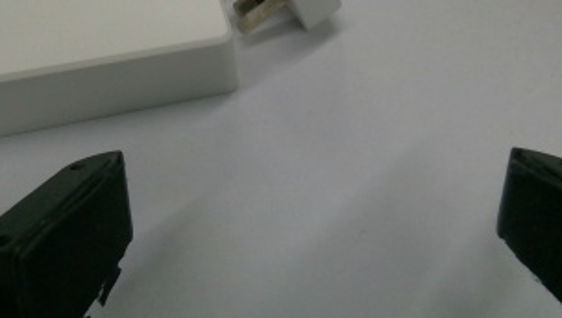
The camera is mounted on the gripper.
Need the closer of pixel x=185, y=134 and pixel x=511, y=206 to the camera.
pixel x=511, y=206

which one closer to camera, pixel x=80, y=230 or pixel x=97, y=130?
pixel x=80, y=230

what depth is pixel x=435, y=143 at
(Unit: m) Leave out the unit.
0.134

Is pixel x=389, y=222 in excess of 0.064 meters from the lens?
Yes

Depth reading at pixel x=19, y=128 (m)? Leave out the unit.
0.125

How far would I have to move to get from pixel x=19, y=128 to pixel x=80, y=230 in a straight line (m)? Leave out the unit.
0.076

